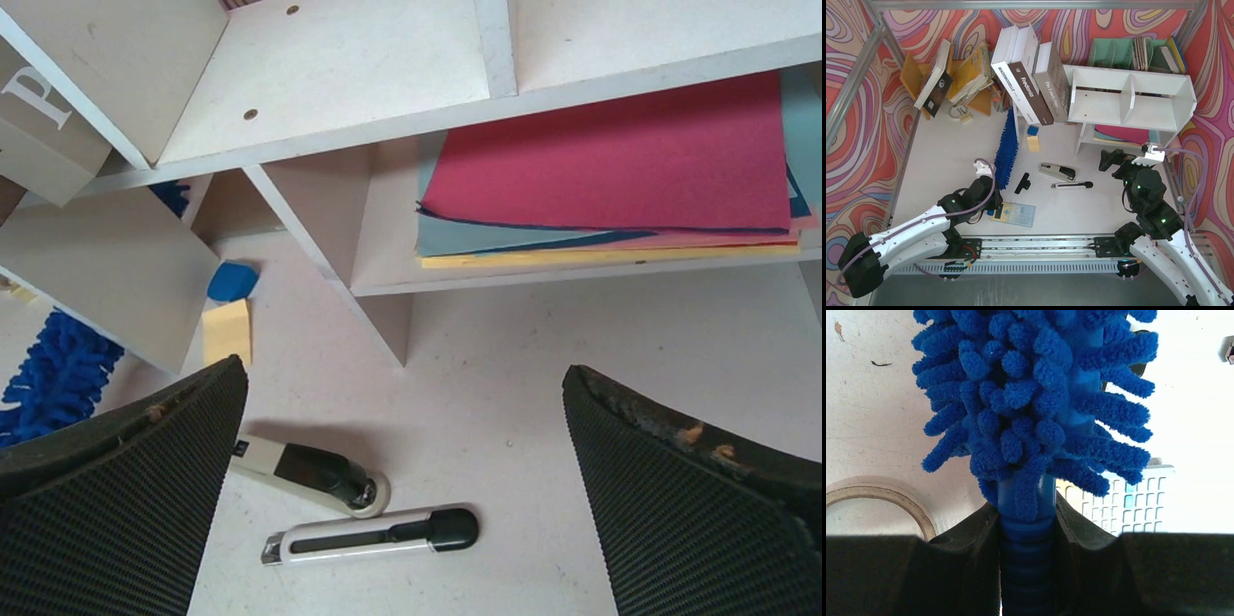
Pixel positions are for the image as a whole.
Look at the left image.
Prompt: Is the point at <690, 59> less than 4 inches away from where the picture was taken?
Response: nope

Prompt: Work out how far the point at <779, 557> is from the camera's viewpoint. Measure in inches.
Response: 2.5

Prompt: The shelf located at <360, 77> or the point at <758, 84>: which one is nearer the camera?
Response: shelf located at <360, 77>

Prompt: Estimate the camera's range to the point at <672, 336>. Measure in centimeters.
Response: 38.6

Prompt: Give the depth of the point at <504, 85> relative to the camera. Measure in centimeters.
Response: 20.1

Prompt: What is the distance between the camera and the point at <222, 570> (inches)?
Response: 15.6

